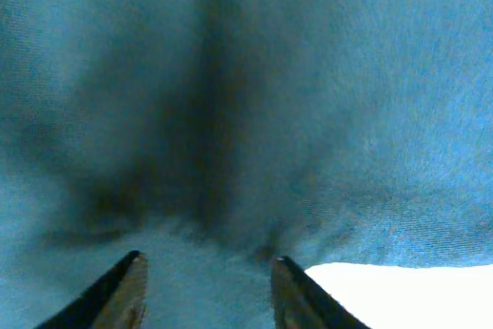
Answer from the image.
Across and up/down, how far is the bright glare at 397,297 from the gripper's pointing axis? right 7.5 cm, down 3.2 cm
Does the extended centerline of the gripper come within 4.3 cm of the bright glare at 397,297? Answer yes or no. no
